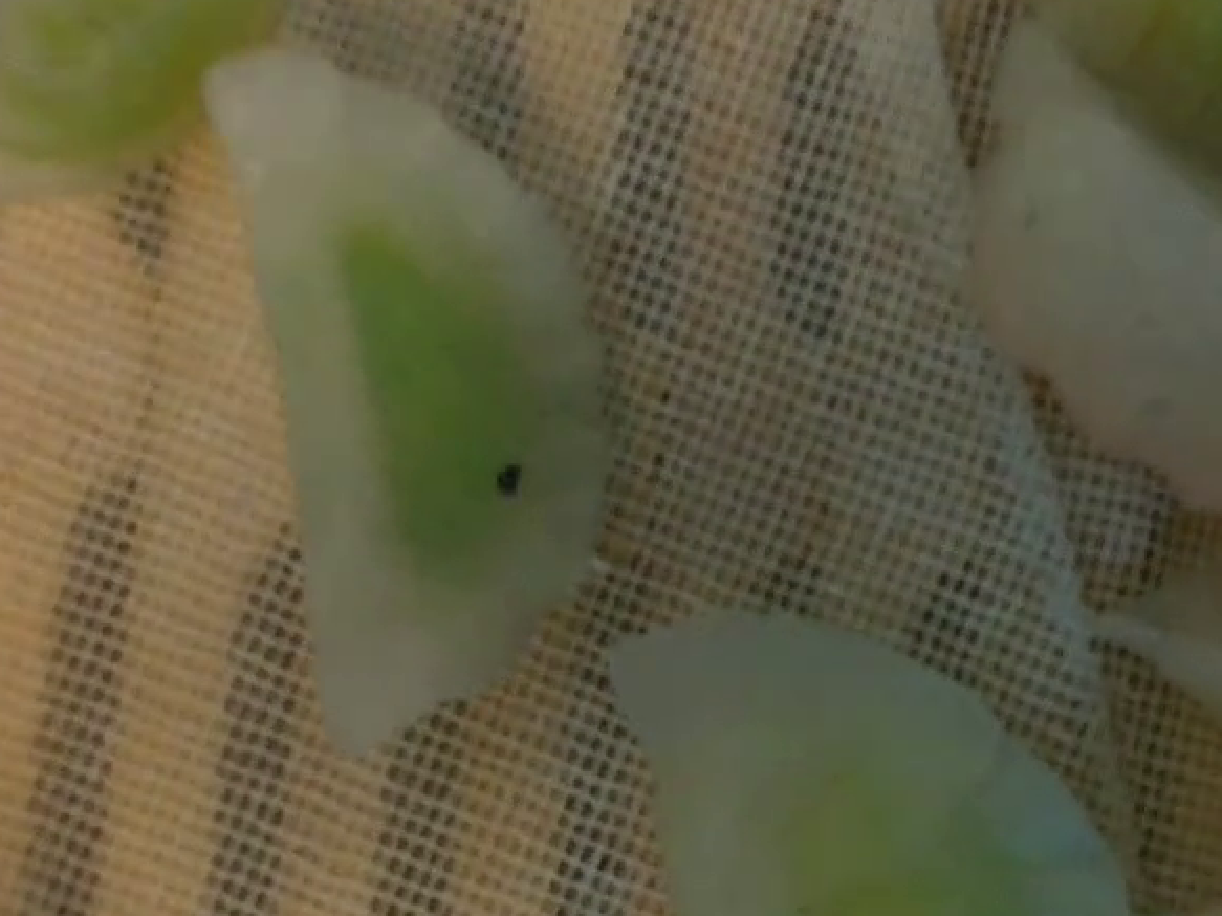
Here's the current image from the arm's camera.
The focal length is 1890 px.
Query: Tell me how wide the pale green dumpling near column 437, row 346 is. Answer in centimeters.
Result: about 2.3 centimeters
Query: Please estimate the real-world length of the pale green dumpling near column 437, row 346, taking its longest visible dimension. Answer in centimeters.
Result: about 4.5 centimeters
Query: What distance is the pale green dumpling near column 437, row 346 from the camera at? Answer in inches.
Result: about 5.3 inches
